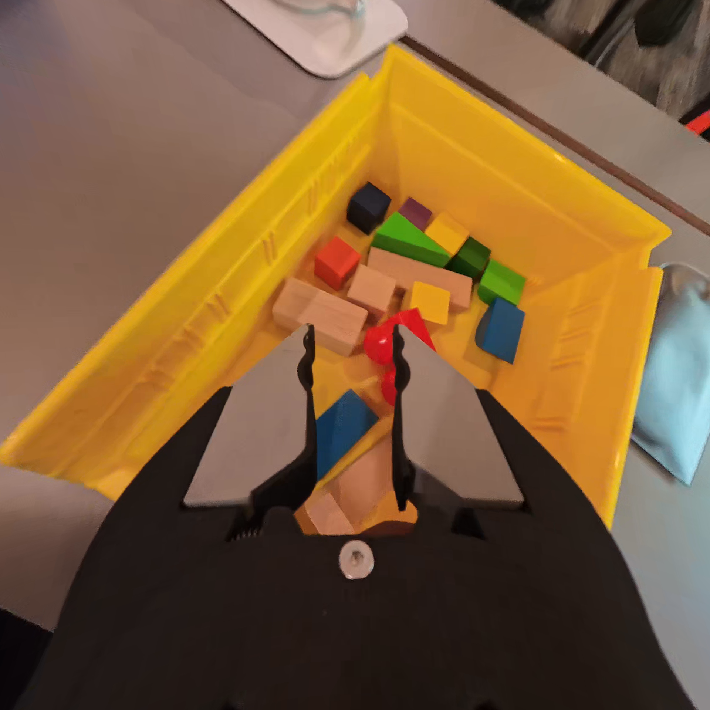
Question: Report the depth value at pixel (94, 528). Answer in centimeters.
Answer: 17.6

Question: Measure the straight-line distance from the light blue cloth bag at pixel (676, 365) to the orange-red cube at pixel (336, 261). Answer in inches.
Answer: 13.2

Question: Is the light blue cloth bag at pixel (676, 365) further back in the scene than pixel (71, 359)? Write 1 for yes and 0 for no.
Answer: 1

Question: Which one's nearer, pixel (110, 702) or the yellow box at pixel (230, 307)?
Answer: pixel (110, 702)

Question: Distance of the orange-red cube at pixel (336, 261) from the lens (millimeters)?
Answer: 222

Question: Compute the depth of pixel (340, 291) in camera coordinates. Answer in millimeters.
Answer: 242

